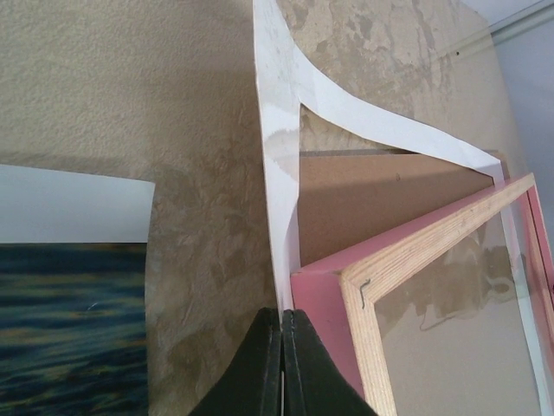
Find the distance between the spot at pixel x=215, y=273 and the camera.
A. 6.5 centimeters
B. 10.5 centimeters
B
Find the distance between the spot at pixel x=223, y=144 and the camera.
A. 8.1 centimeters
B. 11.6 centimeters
B
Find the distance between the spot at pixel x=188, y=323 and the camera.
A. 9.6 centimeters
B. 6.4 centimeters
A
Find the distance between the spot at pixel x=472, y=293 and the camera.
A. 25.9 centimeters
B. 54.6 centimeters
A
